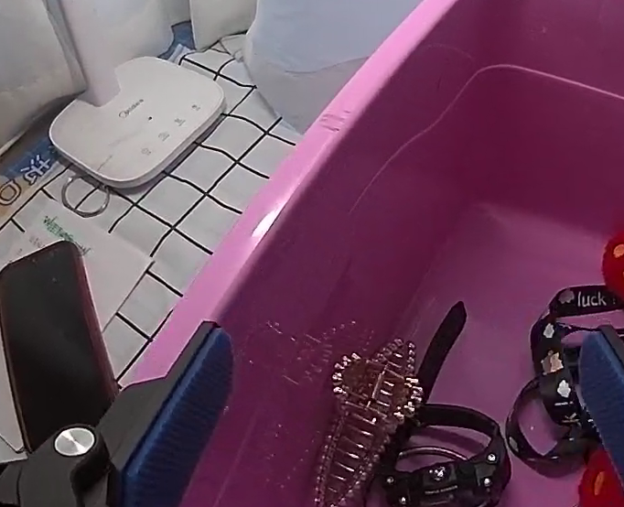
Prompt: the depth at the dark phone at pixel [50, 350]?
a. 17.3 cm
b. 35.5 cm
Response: b

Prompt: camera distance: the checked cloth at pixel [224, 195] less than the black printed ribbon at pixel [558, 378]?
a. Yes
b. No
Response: b

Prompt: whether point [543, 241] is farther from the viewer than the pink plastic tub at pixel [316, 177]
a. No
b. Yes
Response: b

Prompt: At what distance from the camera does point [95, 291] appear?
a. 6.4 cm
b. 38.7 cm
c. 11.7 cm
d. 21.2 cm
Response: b

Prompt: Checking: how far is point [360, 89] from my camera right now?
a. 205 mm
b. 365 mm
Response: a

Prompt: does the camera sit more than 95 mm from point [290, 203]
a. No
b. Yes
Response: b

